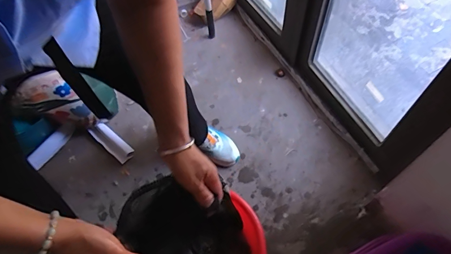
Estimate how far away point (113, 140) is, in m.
1.162
